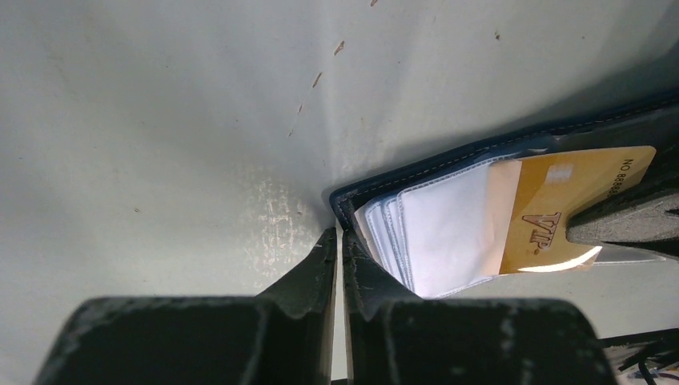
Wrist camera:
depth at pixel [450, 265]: 0.163 meters
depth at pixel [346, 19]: 0.090 meters
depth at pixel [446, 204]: 0.139 meters
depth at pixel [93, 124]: 0.097 meters
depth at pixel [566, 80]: 0.116 meters
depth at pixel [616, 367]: 0.430 meters
